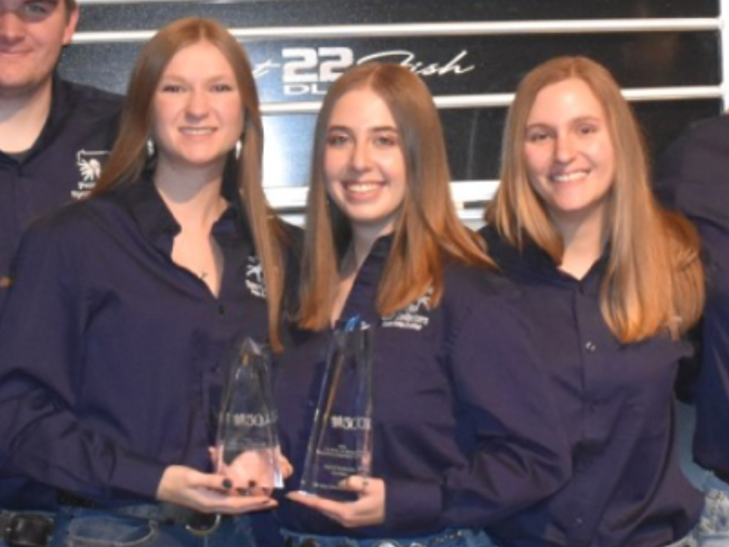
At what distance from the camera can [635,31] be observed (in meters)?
4.20

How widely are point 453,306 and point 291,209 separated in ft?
3.62

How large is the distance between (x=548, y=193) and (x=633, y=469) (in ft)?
1.70

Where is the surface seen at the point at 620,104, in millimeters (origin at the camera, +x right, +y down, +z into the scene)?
(462, -306, 3309)

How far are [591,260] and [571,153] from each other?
206mm

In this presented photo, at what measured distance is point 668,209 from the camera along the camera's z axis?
11.8 ft

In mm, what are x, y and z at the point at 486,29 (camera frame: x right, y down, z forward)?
(277, -556, 4160)

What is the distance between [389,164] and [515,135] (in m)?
0.31

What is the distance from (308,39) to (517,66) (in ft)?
1.59

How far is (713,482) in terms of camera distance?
351 centimetres

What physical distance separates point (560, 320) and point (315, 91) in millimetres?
1132

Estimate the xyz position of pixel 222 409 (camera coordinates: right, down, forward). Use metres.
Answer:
(-0.24, 0.23, 3.02)

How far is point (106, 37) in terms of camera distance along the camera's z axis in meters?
4.08

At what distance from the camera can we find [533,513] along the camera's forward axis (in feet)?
10.5

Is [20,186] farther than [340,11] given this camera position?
No

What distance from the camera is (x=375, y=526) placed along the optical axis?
3.03 meters

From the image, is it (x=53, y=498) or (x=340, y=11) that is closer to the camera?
(x=53, y=498)

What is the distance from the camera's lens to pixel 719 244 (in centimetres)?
352

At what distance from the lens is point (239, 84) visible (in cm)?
320

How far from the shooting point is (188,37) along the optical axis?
125 inches

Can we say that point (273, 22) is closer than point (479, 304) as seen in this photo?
No
